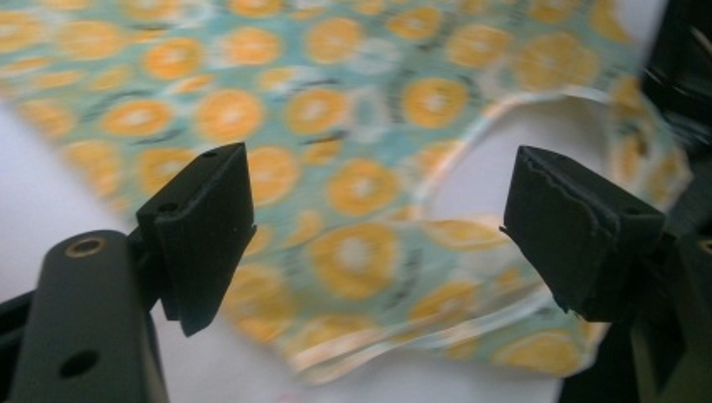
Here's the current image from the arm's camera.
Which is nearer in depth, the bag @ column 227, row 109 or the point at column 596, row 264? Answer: point at column 596, row 264
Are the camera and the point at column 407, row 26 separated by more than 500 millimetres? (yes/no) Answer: no
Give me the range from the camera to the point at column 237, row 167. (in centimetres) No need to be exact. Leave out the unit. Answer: 10
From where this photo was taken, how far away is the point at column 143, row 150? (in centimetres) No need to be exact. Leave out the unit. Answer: 23
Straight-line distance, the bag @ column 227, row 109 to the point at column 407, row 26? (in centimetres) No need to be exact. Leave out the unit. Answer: 16
